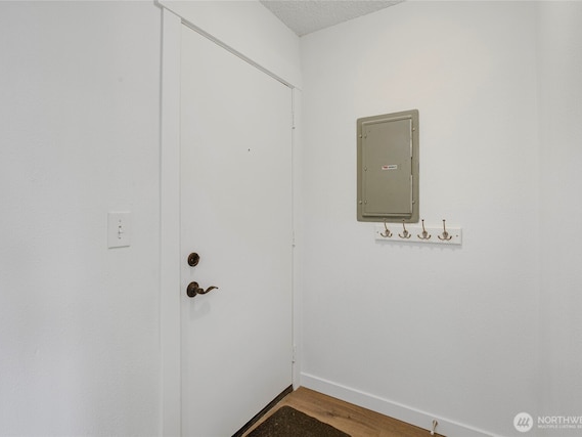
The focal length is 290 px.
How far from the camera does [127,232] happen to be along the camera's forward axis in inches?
42.1

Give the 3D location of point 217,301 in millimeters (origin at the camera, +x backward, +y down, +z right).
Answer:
(-1467, 420, -376)

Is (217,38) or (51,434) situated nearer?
(51,434)

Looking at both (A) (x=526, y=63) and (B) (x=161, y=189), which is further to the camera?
(A) (x=526, y=63)

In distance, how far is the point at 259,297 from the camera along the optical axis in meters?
1.74

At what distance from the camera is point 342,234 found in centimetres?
196

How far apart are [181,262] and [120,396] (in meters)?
0.53

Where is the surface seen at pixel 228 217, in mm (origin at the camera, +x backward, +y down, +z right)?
(-1520, -5, -330)

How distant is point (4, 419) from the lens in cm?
79

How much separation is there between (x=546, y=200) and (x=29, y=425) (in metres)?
2.08

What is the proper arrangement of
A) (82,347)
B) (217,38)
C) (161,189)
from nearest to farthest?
1. (82,347)
2. (161,189)
3. (217,38)

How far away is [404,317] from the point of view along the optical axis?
1774 mm

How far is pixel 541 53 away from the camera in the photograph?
1.36 meters

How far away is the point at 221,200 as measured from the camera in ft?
4.84

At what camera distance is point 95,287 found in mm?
985

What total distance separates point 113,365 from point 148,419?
307 millimetres

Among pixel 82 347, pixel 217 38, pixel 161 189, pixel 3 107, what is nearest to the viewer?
pixel 3 107

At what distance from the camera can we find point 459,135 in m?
1.61

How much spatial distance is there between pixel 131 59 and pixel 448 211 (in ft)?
5.49

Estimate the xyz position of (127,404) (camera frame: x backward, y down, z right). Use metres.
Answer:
(-1.08, 0.70, -0.62)

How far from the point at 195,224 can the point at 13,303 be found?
2.22ft

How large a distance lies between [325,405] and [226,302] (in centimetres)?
101

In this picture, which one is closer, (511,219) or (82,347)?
(82,347)
